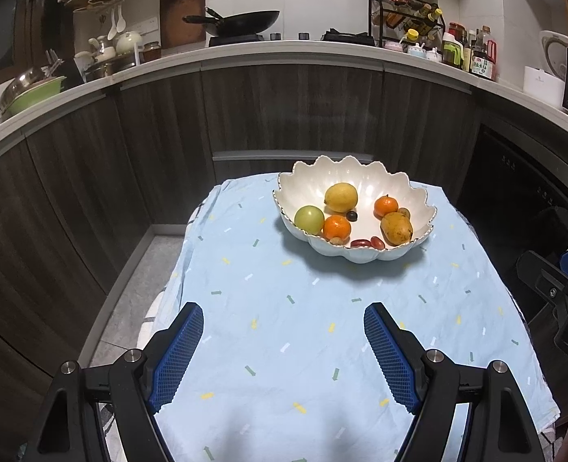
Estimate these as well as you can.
The camera is separated from the blue confetti-print cloth located at <286, 349> by 26.6 cm.
From the lens, the scalloped white ceramic bowl located at <367, 174> is about 50.0 cm away.
As for the surface at <96, 116> and the surface at <386, 211>, the farther away is the surface at <96, 116>.
The camera sees the surface at <273, 431> at a depth of 19.0 cm.
Between the surface at <177, 430> and the surface at <237, 286>, the more distant from the lens is the surface at <237, 286>.
In this image, the depth of the surface at <341, 99> is roughly 70.8 cm.
Seen from the camera, the surface at <491, 221> lies at a depth of 64.4 cm.
The surface at <341, 99> and the scalloped white ceramic bowl located at <367, 174> sit about 36.7 cm from each other.
